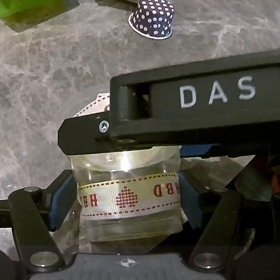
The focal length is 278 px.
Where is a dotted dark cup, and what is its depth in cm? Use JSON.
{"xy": [152, 16], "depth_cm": 26.6}
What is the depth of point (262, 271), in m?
0.051
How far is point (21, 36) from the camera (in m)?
0.243
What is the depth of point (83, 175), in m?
0.129
